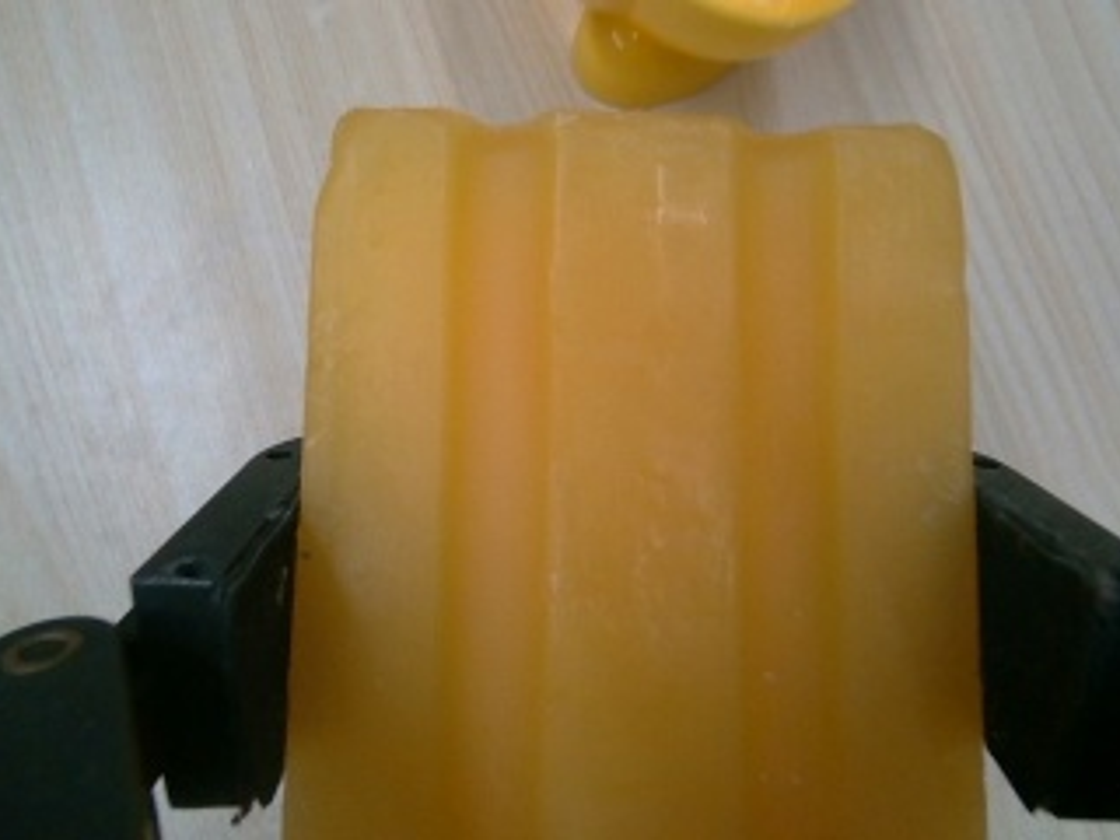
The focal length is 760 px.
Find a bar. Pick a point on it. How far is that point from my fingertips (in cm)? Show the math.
Where the fingertips would meet: pixel (601, 463), depth ≈ 11.2 cm
Bar: pixel (642, 474), depth ≈ 7.2 cm
Ahead = object depth - fingertip depth = 7.2 - 11.2 = -4.0 cm
Right of the fingertips ≈ 0.1 cm
Down from the fingertips ≈ -0.1 cm
Total distance = √(ahead² + right² + down²) = √((-4.0)² + 0.1² + (-0.1)²) = 4.0 cm
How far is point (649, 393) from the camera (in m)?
0.073
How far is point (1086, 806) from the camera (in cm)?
6.7
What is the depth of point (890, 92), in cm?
19.1
